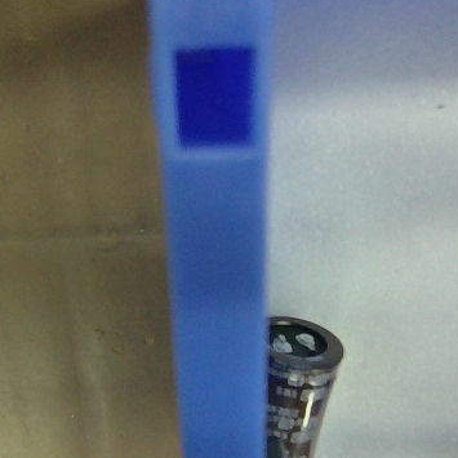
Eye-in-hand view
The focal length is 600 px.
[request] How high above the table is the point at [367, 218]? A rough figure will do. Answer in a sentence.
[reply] It's 0 cm up.
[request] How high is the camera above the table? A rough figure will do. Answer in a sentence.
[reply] The camera is at 20 cm.
